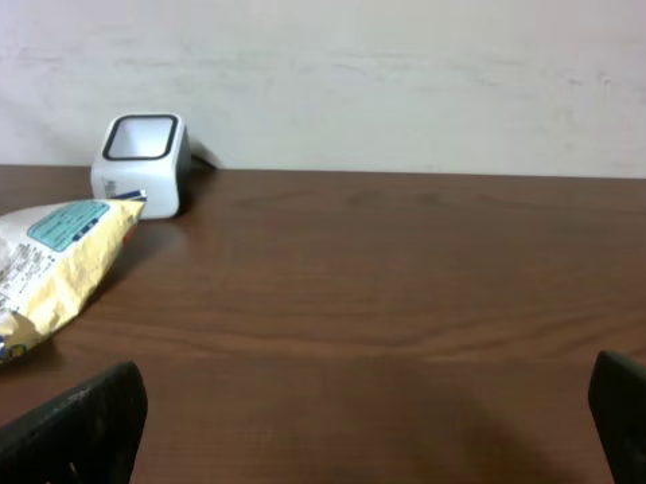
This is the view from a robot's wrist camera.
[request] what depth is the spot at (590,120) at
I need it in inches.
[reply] 21.4 inches
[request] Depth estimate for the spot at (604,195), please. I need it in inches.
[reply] 20.7 inches
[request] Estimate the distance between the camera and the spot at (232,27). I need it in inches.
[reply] 20.7 inches
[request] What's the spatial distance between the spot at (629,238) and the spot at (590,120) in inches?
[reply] 7.4 inches
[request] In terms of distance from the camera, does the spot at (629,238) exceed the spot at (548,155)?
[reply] No
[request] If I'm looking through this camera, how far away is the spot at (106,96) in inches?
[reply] 23.0 inches
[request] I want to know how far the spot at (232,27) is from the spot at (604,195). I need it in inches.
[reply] 20.0 inches
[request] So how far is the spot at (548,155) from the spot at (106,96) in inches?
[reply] 23.2 inches
